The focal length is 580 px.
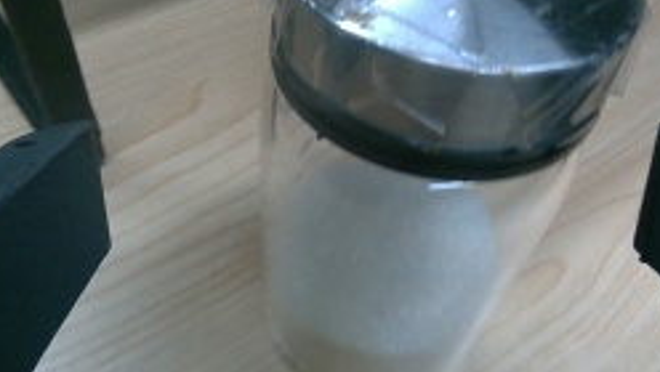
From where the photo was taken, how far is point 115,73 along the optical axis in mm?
299

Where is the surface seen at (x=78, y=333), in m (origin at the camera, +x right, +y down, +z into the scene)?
(-0.091, 0.053, 0.212)

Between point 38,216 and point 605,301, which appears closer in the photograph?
point 38,216

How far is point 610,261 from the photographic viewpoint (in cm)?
24.8

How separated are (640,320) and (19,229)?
23.1 centimetres

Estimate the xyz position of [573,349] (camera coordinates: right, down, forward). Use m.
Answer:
(0.092, 0.061, 0.222)

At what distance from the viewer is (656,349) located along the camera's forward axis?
0.225 metres

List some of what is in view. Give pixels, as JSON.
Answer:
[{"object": "small jar", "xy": [440, 152]}]

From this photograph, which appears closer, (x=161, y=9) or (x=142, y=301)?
(x=142, y=301)

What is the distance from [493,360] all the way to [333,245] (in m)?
0.101

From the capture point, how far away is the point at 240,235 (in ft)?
0.804

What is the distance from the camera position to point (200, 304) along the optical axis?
0.734ft

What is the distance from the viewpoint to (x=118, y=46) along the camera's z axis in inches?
12.36

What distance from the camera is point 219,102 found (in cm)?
29.3

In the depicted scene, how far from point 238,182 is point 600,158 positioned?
0.177 metres

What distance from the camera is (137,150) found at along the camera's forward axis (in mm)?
269

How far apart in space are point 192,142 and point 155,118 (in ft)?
0.083
